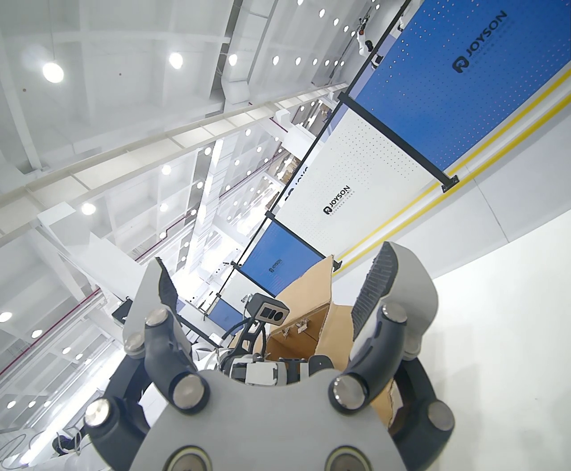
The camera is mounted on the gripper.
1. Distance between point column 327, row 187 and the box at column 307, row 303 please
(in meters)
1.93 metres
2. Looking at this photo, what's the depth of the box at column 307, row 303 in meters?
0.49 metres
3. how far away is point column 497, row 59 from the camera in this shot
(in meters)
1.21 metres
